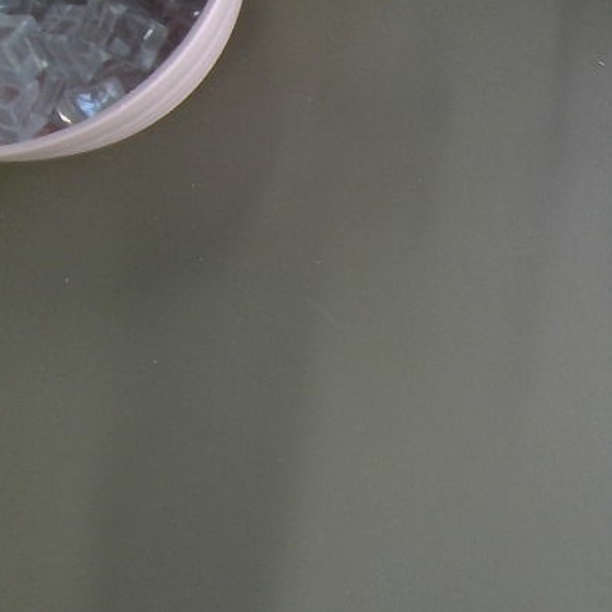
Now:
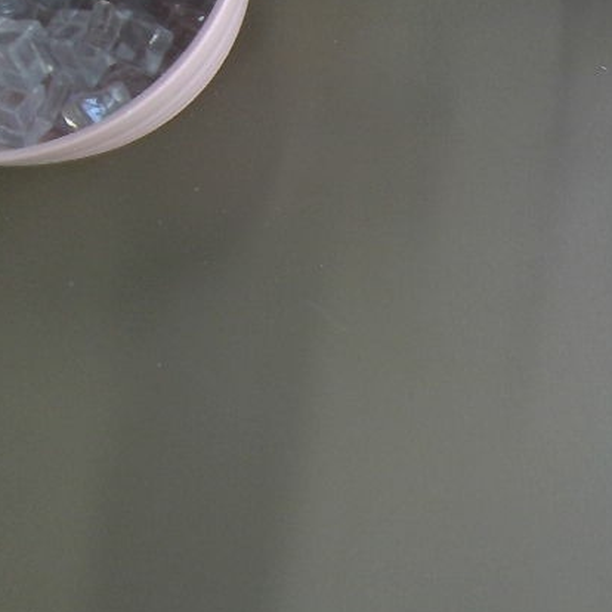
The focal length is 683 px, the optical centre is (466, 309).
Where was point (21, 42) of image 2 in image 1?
[15, 37]
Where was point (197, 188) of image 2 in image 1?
[193, 184]
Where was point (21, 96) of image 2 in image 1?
[15, 92]
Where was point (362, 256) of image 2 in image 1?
[359, 253]
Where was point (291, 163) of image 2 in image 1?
[288, 159]
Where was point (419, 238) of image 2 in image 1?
[416, 235]
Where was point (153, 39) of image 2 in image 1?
[147, 34]
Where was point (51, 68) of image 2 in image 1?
[45, 64]
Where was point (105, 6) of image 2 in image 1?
[100, 1]
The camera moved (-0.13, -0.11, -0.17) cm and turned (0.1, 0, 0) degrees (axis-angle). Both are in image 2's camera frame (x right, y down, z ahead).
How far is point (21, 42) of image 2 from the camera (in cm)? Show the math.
In image 1: (15, 37)
Lens distortion: small
Corrected for the turn = (15, 37) rotated by (-0.1, 0, 0) degrees = (15, 38)
Parallax in x = 15 - 21 = -6 px, too small to triangulate
Depth by eye ≈ 29.7 cm
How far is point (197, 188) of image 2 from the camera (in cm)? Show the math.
In image 1: (193, 184)
Lens distortion: small
Corrected for the turn = (193, 184) rotated by (-0.1, 0, 0) degrees = (193, 185)
Parallax in x = 193 - 197 = -4 px, too small to triangulate
Depth by eye ≈ 33.7 cm
